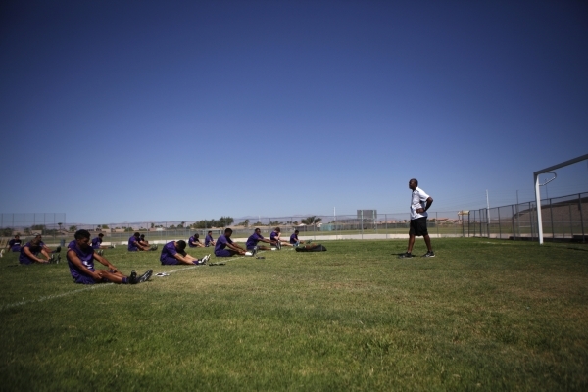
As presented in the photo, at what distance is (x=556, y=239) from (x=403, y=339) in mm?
24440

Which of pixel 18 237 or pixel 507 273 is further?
pixel 18 237

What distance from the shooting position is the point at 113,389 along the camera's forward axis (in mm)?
2627

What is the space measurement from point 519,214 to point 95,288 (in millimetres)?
29955

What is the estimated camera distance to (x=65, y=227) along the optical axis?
174ft

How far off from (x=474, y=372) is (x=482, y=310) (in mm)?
2042

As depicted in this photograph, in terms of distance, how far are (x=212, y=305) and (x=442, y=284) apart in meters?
3.82

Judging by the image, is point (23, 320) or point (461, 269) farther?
point (461, 269)

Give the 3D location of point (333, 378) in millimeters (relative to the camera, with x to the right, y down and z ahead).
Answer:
(282, 1297, 2711)

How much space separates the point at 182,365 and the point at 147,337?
2.86 feet

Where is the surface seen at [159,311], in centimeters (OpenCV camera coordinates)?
(-172, 147, 488)

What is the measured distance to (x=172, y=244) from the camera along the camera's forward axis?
12773 millimetres

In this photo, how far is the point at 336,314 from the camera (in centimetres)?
454

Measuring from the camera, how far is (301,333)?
375cm

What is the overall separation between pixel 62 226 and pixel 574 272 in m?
58.7

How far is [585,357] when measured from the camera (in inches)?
117

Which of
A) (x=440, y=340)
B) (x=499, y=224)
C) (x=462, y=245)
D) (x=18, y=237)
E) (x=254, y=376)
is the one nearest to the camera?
(x=254, y=376)

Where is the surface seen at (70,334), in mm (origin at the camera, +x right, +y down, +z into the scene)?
(-2248, 1392, 3836)

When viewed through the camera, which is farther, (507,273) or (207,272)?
(207,272)

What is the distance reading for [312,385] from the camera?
2615 millimetres

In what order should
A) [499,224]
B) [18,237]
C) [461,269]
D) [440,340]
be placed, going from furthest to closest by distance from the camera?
[499,224] → [18,237] → [461,269] → [440,340]

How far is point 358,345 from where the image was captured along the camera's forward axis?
3391 millimetres

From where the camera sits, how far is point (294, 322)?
164 inches
